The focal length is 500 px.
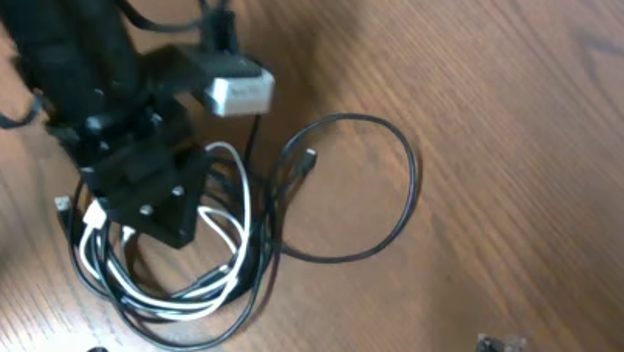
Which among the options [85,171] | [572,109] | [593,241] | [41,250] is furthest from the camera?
[572,109]

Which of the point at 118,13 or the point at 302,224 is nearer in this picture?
the point at 118,13

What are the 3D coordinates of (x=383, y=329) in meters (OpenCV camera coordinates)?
(0.056, 0.122, 0.395)

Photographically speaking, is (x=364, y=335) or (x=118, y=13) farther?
(x=364, y=335)

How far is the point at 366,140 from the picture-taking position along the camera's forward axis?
449mm

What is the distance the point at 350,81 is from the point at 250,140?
0.109m

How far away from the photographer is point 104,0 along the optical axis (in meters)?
0.244

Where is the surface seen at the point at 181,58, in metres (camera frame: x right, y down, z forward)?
(-0.078, -0.069, 0.300)

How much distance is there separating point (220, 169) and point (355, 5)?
209mm

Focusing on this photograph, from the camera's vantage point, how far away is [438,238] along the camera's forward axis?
42.5cm

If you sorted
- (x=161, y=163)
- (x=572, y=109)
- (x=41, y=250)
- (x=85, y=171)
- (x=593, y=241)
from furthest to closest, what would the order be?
1. (x=572, y=109)
2. (x=593, y=241)
3. (x=41, y=250)
4. (x=161, y=163)
5. (x=85, y=171)

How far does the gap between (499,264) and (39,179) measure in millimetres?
391

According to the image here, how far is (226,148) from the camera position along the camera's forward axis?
1.362 feet

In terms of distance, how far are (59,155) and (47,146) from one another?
0.047 ft

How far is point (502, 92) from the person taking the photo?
0.479 meters

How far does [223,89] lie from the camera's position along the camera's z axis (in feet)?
0.996

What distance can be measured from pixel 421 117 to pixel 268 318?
22.4 cm

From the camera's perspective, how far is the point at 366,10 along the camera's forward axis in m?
0.497

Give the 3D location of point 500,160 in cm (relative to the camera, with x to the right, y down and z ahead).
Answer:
(16.6, -1.3, 45.5)

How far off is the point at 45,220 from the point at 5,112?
4.28 inches

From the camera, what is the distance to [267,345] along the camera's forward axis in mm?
382

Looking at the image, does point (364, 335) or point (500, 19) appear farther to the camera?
point (500, 19)

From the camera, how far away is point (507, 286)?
417 mm
